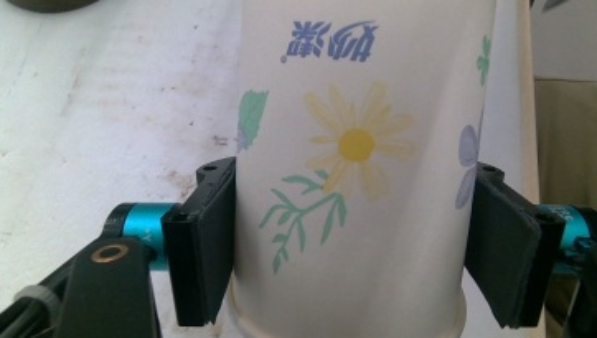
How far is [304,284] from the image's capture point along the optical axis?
0.255 ft

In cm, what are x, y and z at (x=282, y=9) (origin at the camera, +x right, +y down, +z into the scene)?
(-0.3, -3.2, 7.3)

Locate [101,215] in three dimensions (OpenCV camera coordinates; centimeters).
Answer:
(-10.5, 2.5, 19.4)

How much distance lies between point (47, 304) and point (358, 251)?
0.059 metres

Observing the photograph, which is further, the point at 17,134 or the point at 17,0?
the point at 17,0

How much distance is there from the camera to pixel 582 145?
273mm

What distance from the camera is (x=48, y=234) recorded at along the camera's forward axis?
192 millimetres

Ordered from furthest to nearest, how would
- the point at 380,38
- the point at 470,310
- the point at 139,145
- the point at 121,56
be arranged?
the point at 121,56
the point at 139,145
the point at 470,310
the point at 380,38

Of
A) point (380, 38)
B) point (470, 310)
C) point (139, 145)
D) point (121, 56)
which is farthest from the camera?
point (121, 56)

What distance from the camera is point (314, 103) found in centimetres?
7.3

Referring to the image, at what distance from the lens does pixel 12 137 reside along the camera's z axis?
215mm

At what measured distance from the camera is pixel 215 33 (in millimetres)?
230

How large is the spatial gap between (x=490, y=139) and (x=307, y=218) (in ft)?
0.510

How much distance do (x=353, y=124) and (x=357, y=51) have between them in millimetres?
14

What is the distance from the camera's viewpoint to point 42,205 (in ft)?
0.651

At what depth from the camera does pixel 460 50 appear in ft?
0.230

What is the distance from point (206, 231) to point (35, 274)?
0.532 feet

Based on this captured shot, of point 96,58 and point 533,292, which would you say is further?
point 96,58

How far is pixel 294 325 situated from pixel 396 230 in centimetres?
3.1

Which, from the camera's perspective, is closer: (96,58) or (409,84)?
(409,84)

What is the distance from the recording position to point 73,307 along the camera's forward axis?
0.055m

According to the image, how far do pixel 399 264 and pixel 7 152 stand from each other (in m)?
0.235

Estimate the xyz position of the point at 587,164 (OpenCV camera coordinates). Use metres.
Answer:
(0.228, -0.004, 0.271)
